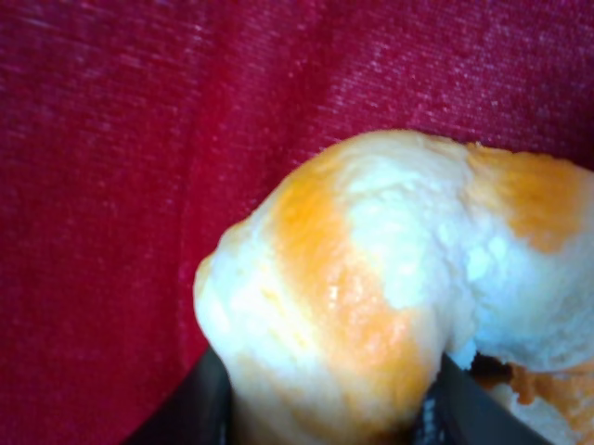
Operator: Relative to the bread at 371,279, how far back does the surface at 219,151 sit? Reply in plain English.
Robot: Along the optical axis, the surface at 219,151 is offset behind the bread at 371,279 by 2.9cm.
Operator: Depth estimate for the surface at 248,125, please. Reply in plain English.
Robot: The distance from the camera to the surface at 248,125 is 12.0cm.
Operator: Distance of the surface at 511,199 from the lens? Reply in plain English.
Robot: The image puts the surface at 511,199 at a depth of 10.0cm.
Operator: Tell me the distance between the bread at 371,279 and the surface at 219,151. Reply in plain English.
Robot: The bread at 371,279 and the surface at 219,151 sit about 4.8cm from each other.
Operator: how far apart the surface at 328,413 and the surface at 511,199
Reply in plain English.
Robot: The segment joining the surface at 328,413 and the surface at 511,199 has a length of 4.9cm.
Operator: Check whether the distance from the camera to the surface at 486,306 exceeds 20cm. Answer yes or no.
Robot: No
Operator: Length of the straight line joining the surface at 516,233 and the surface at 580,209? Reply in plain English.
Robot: In the real scene, the surface at 516,233 and the surface at 580,209 are separated by 1.3cm, point to point.
